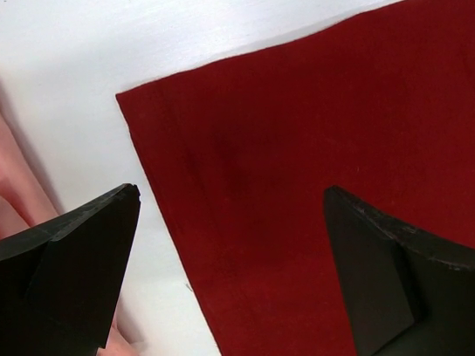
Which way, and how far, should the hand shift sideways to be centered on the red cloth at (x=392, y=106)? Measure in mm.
right 84
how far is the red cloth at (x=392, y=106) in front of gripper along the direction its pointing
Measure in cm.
4.9
